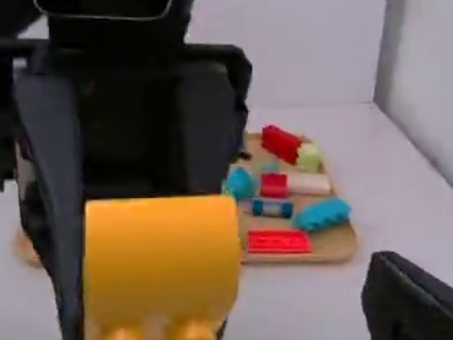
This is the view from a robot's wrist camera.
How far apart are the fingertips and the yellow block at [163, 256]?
I estimate 0.6 cm.
